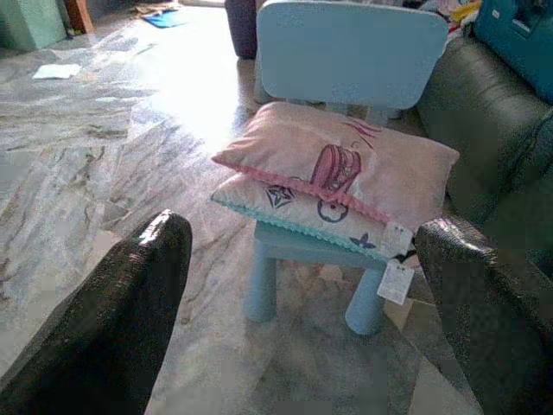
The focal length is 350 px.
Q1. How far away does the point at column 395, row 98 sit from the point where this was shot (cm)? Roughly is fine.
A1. 74

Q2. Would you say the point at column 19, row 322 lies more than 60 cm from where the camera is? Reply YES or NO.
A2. YES

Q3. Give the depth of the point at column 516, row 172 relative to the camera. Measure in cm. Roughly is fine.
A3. 83

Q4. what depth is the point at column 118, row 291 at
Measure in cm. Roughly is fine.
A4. 6

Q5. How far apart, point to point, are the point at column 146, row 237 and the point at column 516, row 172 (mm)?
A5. 962

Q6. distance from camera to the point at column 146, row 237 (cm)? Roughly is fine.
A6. 8

